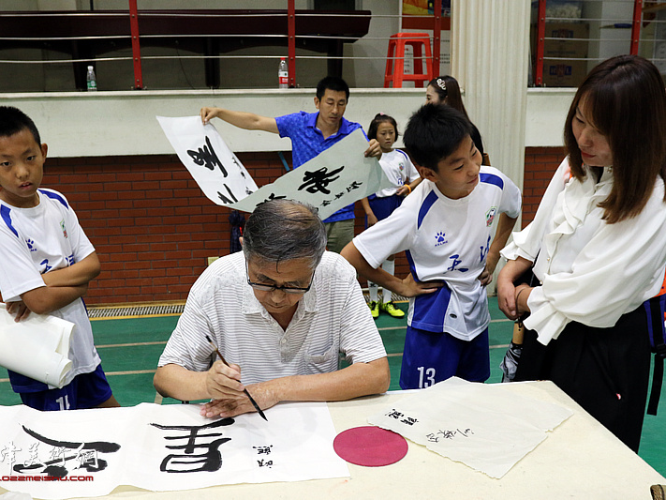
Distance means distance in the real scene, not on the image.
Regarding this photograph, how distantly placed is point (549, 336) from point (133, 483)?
3.88 feet

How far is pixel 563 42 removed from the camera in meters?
7.14

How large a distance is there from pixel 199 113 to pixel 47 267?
9.19 feet

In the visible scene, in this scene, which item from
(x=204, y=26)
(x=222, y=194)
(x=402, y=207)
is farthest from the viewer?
(x=204, y=26)

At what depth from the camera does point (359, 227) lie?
5.31 m

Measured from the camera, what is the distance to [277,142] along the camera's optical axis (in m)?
4.91

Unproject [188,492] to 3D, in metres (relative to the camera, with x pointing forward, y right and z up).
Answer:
(1.22, -0.32, -0.53)

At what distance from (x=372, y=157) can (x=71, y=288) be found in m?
1.70

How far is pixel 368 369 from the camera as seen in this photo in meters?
1.63

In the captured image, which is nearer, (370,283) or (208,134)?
(208,134)

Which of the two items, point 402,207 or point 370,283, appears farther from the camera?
point 370,283

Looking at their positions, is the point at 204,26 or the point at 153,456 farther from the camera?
the point at 204,26

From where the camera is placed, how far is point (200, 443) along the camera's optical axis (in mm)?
1394

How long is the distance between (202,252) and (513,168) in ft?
9.72

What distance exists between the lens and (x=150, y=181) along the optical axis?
4.97m

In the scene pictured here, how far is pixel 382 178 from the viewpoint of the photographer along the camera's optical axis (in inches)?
125

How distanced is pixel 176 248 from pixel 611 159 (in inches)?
166

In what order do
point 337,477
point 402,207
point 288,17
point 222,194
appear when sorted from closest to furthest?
1. point 337,477
2. point 402,207
3. point 222,194
4. point 288,17

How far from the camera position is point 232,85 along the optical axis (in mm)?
7287

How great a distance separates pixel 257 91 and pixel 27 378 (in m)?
3.24

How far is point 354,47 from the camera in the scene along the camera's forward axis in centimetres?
744

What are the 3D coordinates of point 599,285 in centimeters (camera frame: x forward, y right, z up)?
(150, 72, -10)

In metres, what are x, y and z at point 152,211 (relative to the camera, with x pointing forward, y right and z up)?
(5.03, -1.64, 0.35)
